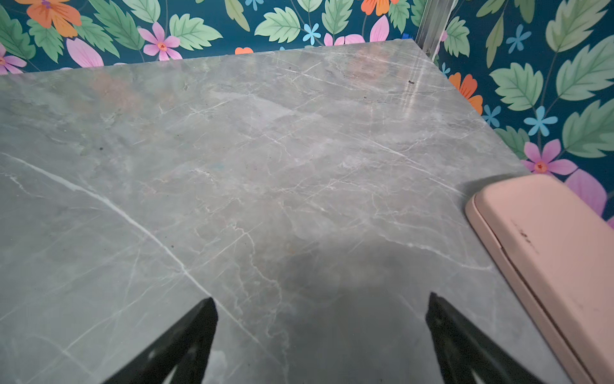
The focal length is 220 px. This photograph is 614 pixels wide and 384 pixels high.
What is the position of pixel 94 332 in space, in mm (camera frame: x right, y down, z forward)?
(-150, 90, 142)

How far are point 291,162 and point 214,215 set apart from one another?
0.284 feet

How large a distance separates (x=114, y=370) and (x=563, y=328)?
271 mm

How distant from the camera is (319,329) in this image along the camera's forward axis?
142 millimetres

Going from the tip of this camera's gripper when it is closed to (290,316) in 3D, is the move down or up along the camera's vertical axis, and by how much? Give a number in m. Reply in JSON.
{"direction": "down", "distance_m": 0.033}

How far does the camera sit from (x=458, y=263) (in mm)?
165

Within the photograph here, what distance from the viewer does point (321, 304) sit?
0.15m

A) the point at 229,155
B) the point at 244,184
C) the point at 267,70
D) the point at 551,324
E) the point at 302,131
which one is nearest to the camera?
the point at 551,324

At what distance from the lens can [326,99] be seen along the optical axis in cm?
28.7

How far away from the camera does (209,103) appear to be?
282 millimetres

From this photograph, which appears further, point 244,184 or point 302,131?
point 302,131

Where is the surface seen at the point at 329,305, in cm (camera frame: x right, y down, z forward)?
(0.5, 7.8, 15.0)

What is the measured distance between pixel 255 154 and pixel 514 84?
0.34m

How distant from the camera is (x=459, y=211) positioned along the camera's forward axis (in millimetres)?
191

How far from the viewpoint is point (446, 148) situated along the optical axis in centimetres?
23.4

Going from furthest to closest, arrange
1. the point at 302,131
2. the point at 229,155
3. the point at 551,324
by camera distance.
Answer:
the point at 302,131 → the point at 229,155 → the point at 551,324

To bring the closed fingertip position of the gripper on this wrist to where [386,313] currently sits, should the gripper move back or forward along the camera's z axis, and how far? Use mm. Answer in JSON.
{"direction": "forward", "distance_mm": 53}

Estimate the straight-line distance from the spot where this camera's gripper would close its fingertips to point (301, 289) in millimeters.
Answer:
66

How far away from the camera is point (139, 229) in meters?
0.18

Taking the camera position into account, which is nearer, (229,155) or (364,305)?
(364,305)

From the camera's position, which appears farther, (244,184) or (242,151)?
(242,151)

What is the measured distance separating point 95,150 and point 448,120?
0.40 m

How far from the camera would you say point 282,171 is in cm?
21.7

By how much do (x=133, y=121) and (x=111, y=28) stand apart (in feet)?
0.66

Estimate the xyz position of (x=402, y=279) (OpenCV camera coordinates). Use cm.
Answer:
(5.9, 6.5, 15.9)

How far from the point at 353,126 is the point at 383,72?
0.13 m

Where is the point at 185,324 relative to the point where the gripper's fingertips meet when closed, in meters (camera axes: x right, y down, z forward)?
(-0.045, -0.007, -0.022)
